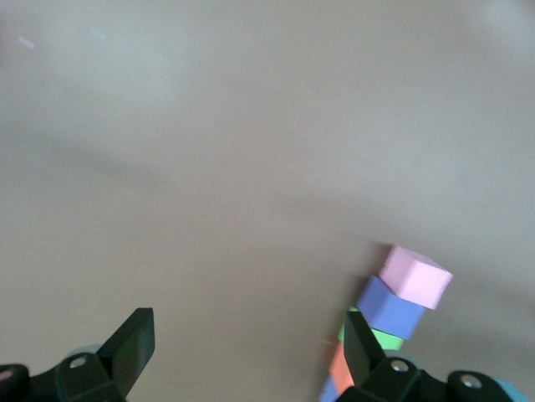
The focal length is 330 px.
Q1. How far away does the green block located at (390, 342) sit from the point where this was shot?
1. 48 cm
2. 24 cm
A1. 1

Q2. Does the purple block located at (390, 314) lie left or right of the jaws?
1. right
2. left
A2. 1

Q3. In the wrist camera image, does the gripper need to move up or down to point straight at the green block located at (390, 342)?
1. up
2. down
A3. 2

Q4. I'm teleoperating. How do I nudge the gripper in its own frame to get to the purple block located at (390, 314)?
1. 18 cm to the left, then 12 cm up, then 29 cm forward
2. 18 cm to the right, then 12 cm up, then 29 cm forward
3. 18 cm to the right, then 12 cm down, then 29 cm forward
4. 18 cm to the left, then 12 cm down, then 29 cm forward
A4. 3

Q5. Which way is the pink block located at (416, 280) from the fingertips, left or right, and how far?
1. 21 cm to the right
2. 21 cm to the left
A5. 1

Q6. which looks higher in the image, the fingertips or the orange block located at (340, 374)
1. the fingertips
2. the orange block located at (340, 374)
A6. 1

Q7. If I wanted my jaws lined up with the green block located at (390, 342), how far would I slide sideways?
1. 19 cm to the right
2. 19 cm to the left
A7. 1

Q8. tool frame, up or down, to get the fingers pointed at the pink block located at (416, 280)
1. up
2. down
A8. 2

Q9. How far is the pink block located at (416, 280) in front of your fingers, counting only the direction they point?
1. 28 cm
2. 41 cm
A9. 1

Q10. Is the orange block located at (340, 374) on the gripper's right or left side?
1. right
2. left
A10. 1

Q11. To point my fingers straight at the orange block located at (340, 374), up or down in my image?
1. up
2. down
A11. 2

